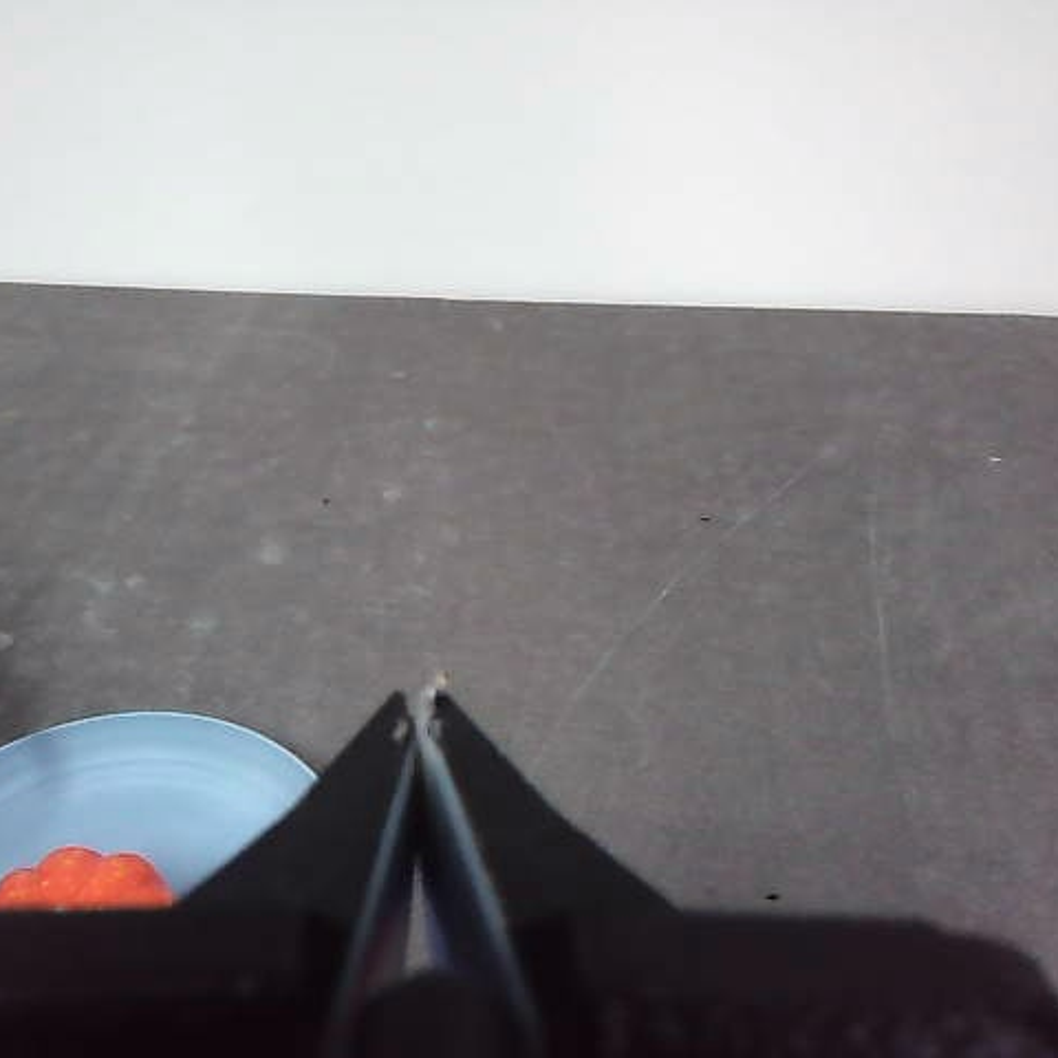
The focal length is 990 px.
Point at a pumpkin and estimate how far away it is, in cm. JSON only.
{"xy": [76, 880], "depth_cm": 33.3}
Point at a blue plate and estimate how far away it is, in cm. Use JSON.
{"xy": [117, 796], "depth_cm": 42.3}
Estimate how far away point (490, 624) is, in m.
0.509
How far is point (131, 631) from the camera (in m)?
0.507
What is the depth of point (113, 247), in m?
0.812
